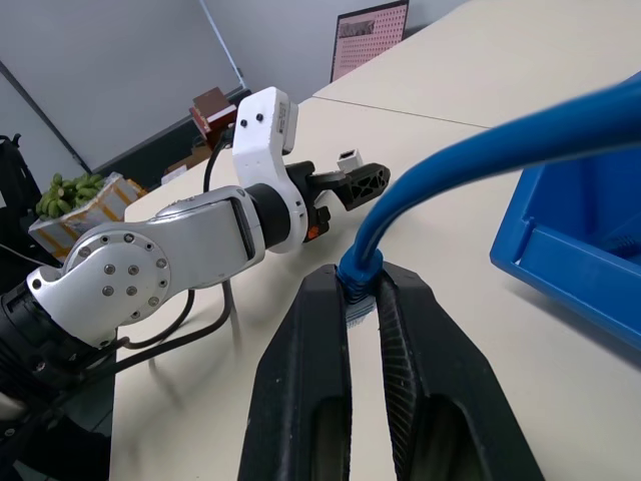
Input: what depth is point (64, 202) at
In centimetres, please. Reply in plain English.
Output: The estimated depth of point (64, 202) from the camera is 152.4 cm.
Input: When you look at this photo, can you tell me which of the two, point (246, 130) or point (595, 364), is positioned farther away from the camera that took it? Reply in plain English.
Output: Of point (246, 130) and point (595, 364), the one farther from the camera is point (246, 130).
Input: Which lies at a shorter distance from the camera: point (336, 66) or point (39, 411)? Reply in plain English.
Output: Depth-wise, of point (336, 66) and point (39, 411), the nearer is point (39, 411).
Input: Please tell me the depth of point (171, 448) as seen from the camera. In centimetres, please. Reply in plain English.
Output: The distance between the lens and point (171, 448) is 24.8 cm.
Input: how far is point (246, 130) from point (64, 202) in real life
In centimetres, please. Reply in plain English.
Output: The Euclidean distance from point (64, 202) to point (246, 130) measures 154.8 cm.
